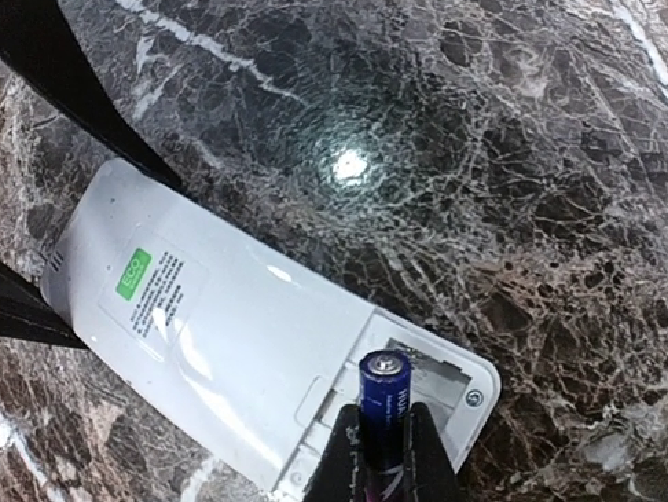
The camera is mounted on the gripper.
I want to know the distance between the gripper fingertips and the blue battery @ (384, 369).
A) 0.7 inches
B) 1.5 inches
A)
